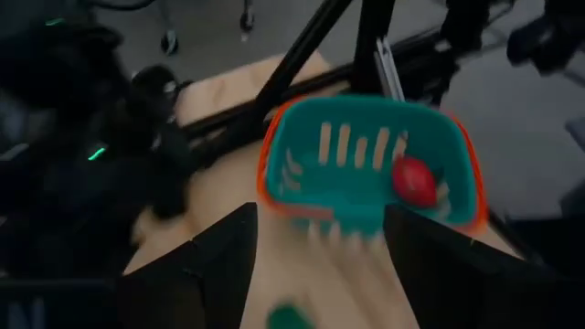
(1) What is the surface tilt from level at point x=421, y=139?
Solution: 66°.
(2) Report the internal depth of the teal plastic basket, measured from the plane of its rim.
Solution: 9.0 cm.
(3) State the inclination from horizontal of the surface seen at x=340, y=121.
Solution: 75°.
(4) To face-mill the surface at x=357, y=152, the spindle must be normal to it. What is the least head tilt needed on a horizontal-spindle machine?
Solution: 32°.
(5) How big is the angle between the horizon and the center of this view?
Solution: 56°.
